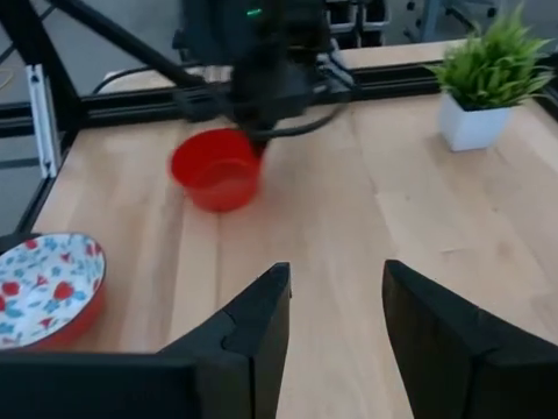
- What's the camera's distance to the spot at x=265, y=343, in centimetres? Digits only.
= 6.8
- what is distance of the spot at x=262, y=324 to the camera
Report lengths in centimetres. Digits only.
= 6.8
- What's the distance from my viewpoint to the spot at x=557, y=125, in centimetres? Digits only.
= 52.5
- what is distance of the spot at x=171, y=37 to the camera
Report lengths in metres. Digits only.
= 2.609
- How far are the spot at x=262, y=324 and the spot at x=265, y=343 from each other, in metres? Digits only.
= 0.004
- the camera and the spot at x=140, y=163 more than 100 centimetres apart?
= No
